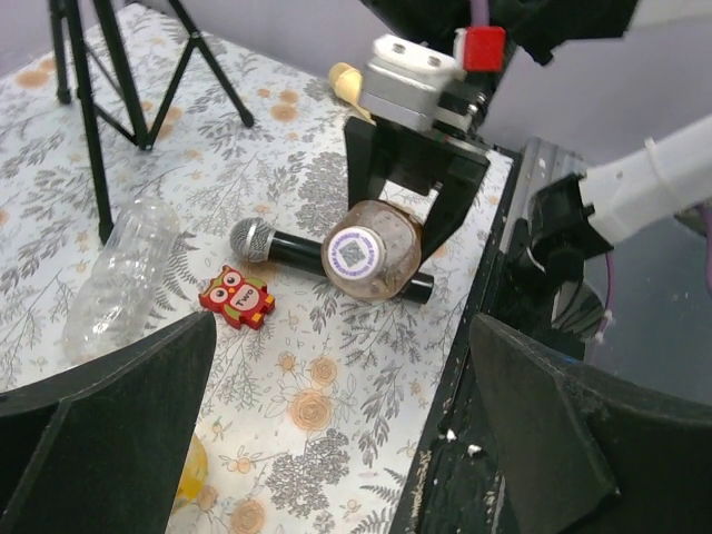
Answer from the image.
> Would the cap located at (354,250) go between two walls 2 centimeters apart? (Y/N)
N
> Along the viewing direction, how far away is the bottle located at (107,316)? Round it.
Around 44 centimeters.
> How broad is the owl block? Round it.
Something like 7 centimeters.
> Say which is more distant from the camera: the owl block or the cap located at (354,250).
The owl block sits farther back.
> What is the depth value of the microphone located at (256,241)? Round it.
47 centimeters, roughly.
